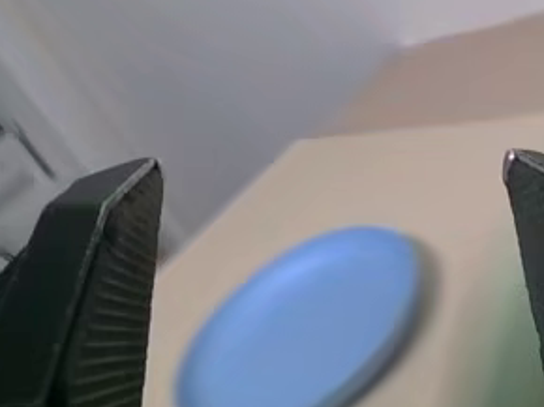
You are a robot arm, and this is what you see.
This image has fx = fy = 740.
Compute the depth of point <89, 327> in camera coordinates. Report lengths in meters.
About 0.068 meters
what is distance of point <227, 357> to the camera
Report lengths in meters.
About 0.567 meters
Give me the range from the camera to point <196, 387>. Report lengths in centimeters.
About 54.2 centimeters
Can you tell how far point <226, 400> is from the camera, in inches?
About 20.4 inches
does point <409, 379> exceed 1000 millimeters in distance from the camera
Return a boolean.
False
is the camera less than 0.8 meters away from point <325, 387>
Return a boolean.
True
